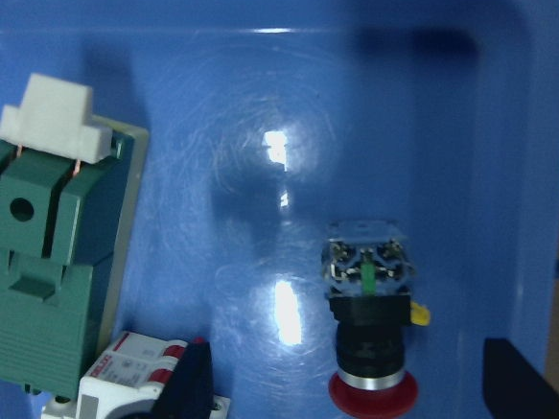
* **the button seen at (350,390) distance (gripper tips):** 1.7 cm
